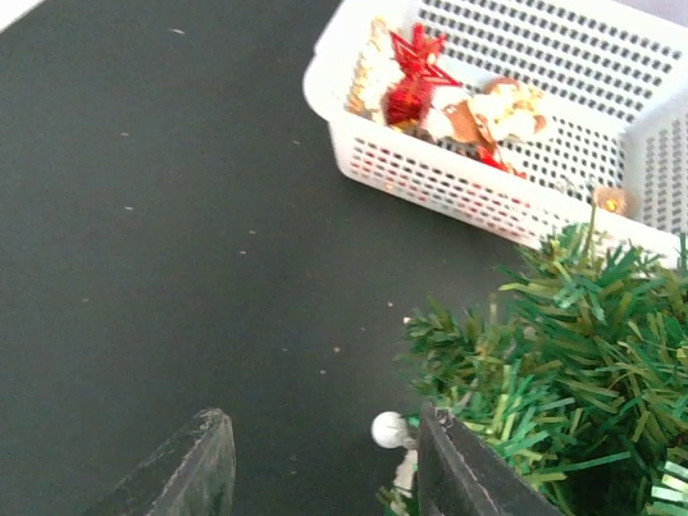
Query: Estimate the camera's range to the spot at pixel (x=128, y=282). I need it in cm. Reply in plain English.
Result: The camera sees the spot at pixel (x=128, y=282) at a depth of 37.8 cm.
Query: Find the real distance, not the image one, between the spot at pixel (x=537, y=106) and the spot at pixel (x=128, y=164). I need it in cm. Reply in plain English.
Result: The distance from the spot at pixel (x=537, y=106) to the spot at pixel (x=128, y=164) is 40.0 cm.
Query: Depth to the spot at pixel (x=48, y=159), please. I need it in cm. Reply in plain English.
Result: The spot at pixel (x=48, y=159) lies at roughly 42.1 cm from the camera.
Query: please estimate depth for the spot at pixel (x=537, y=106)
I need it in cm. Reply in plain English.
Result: The distance from the camera to the spot at pixel (x=537, y=106) is 51.6 cm.
